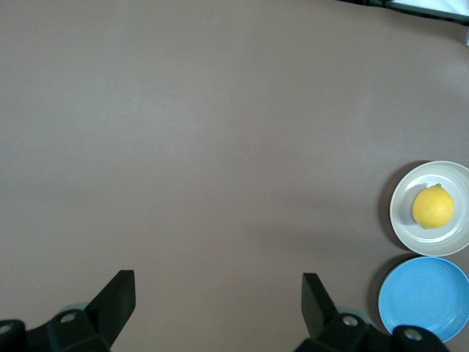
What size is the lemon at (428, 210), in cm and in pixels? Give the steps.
Actual size ≈ 7.7 cm
Opposite edges: (417, 222), (448, 193)
Size in pixels = √((448 - 417)² + (222 - 193)²) = 42 px
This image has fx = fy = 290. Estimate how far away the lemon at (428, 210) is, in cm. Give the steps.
Depth = focal length · actual size / size in pixels = 290 · 7.7 / 42 = 53.2 cm
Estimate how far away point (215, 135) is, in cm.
58.3
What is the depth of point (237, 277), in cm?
61.0
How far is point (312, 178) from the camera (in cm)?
59.2
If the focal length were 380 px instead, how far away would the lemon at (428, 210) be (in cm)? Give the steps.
Depth = focal length · actual size / size in pixels = 380 · 7.7 / 42 = 69.7 cm
